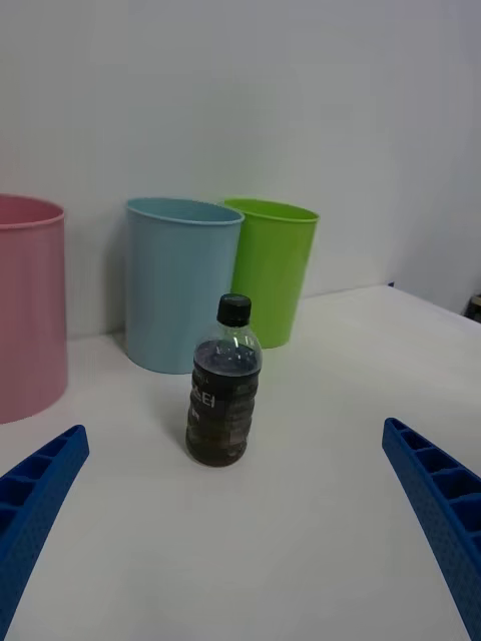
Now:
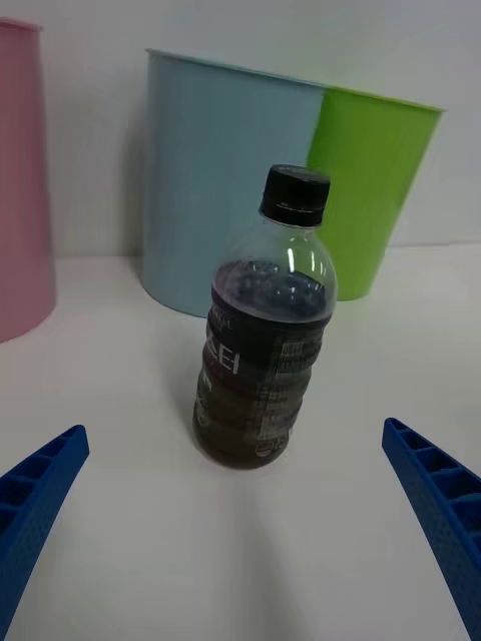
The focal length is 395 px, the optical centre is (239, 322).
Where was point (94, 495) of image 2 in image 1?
[136, 493]
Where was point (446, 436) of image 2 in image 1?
[343, 429]
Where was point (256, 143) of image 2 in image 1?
[203, 261]
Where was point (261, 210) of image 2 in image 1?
[217, 319]
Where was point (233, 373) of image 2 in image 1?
[212, 407]
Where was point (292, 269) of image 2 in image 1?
[237, 348]
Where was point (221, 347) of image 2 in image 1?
[203, 393]
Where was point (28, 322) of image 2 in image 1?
[57, 393]
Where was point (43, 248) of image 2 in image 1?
[64, 341]
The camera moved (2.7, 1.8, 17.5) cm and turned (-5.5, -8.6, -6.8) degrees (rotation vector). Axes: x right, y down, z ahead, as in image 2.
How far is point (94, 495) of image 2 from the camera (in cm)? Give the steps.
In image 1: (136, 493)
Lens distortion: small
Without the rotation = (136, 493) rotated by (5.5, 8.6, 6.8) degrees = (184, 436)
Parallax in x = 184 - 94 = 90 px
Pixels from centre = 184 - 239 = -55 px
Depth = (focal length * move right - pixels from centre * move ahead) / parallax = (395 * 2.7 - (-55) * 17.5) / 90 = (1066.5 - (-962.5)) / 90 = 2029 / 90 = 22.5 cm
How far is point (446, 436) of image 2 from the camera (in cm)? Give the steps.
In image 1: (343, 429)
Lens distortion: small
Without the rotation = (343, 429) rotated by (5.5, 8.6, 6.8) degrees = (394, 409)
Parallax in x = 394 - 446 = -52 px
Pixels from centre = 394 - 239 = 155 px
Depth = (focal length * move right - pixels from centre * move ahead) / parallax = (395 * 2.7 - 155 * 17.5) / (-52) = (1066.5 - 2712.5) / (-52) = -1646 / (-52) = 31.7 cm
